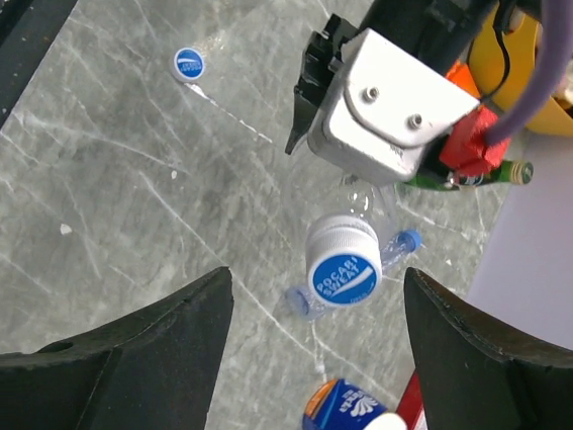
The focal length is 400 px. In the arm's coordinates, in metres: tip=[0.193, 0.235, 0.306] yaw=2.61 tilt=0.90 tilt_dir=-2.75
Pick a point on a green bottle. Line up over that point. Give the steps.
Green bottle: at (515, 172)
Going straight down, the gripper lands at: (313, 276)
Error right in the image ~ 0.354 m
Error up in the image ~ 0.020 m
Image right, in the arm's axes = (cos(yaw), sin(yaw)) = (cos(2.61), sin(2.61)) = (-0.862, 0.507)
Image up, in the arm's axes = (-sin(yaw), cos(yaw)) = (-0.507, -0.862)
Move = error right * image right + error up * image up = 0.354 * (-0.862, 0.507) + 0.020 * (-0.507, -0.862) = (-0.315, 0.162) m
New position = tip + move = (0.193, 0.235) + (-0.315, 0.162) = (-0.122, 0.397) m
Distance to move = sqrt((-0.315)**2 + 0.162**2) = 0.354 m
Lined up before moving (within 0.02 m)? 0.354 >= 0.02, so no
